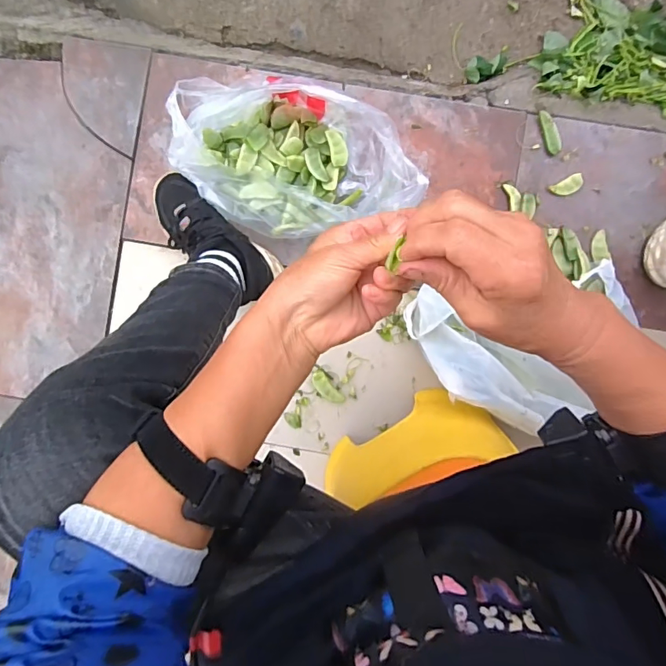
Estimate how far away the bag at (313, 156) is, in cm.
64.6
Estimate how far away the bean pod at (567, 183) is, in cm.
72.1
